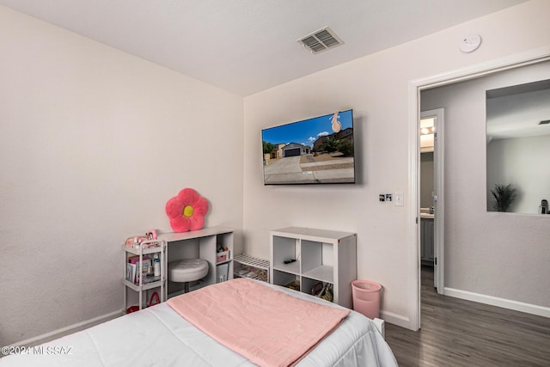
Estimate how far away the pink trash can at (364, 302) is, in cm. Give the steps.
Edge pixels: (370, 280), (370, 318)
True span ≈ 33.3 cm
Apparent span = 318 − 280 = 38 px
Focal length ≈ 270 px
Distance = focal length × true span ÷ apparent span = 270 × 33.3 ÷ 38 = 236.6 cm
